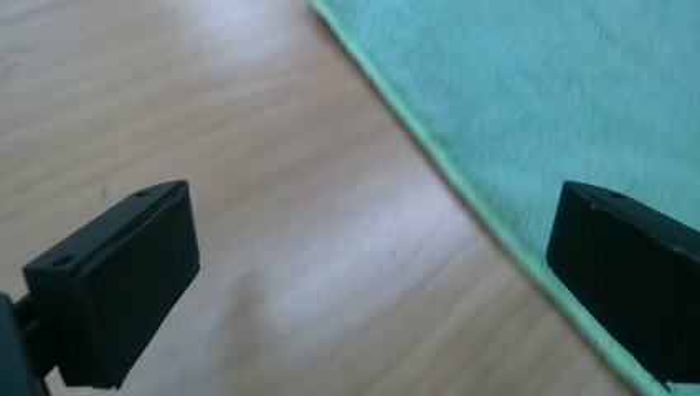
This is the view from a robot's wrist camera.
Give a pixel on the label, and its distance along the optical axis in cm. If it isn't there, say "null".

null

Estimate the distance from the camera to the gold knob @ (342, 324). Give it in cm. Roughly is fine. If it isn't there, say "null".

null

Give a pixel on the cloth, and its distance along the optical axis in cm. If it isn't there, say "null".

(535, 99), 16 cm

